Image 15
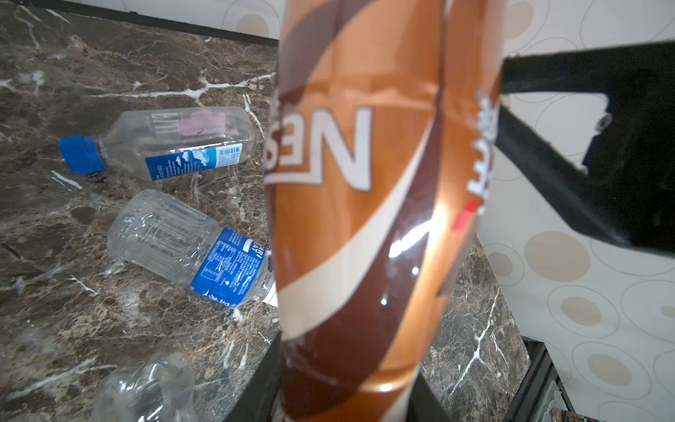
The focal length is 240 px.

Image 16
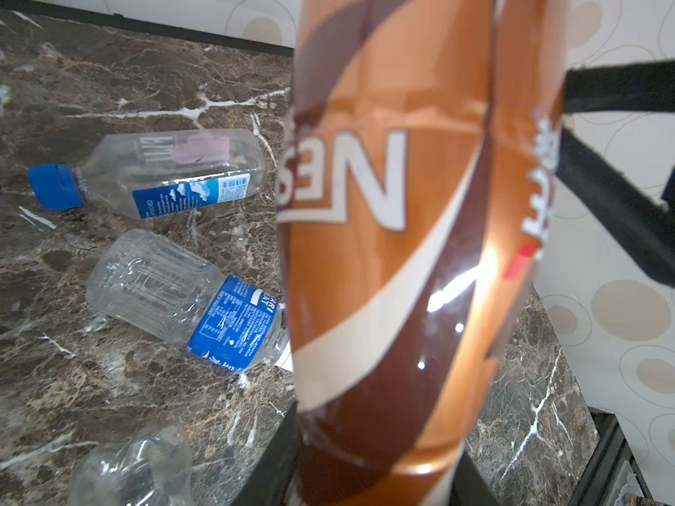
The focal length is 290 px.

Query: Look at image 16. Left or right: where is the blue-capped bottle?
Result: left
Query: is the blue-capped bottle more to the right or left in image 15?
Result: left
